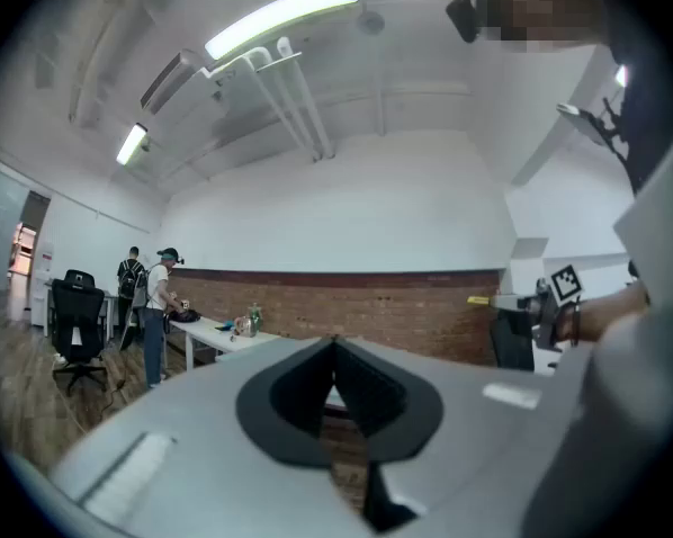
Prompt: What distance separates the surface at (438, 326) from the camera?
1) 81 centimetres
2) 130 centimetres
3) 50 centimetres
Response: 2) 130 centimetres

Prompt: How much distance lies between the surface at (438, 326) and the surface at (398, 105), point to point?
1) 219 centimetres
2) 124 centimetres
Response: 1) 219 centimetres

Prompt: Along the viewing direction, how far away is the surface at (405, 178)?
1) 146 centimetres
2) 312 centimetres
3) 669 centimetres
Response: 1) 146 centimetres

